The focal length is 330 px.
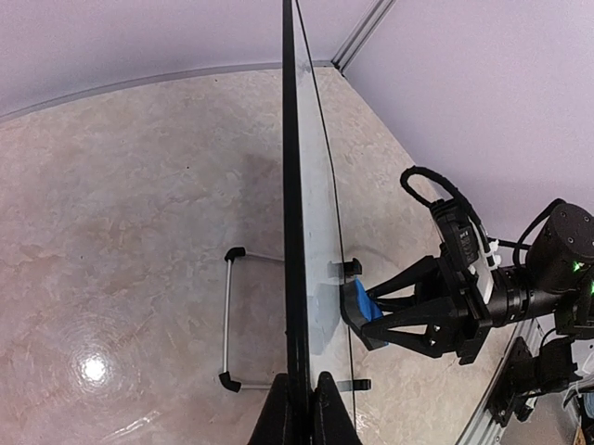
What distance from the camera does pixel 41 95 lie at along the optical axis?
33.9 centimetres

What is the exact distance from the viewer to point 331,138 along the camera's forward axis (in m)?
0.554

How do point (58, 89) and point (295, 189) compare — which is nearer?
point (295, 189)

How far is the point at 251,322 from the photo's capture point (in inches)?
13.33

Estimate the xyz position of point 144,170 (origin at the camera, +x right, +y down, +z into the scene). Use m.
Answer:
(-0.186, -0.064, 0.364)

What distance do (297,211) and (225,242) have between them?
0.285 m

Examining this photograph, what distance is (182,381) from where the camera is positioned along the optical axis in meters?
0.277

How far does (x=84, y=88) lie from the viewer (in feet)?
1.276

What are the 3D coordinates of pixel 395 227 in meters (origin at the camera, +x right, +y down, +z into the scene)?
(0.159, 0.007, 0.516)

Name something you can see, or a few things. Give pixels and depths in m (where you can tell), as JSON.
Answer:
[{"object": "wire stand", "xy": [226, 316]}, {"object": "whiteboard", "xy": [293, 185], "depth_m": 0.103}]

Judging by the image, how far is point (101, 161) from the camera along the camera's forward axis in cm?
34.1

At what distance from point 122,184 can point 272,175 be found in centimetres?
20.1

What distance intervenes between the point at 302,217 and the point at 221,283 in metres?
0.268

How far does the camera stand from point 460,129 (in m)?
0.610

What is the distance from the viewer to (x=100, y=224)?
30.9cm

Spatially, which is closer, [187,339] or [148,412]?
[148,412]

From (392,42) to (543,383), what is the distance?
75.1 centimetres

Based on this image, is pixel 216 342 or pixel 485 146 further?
pixel 485 146
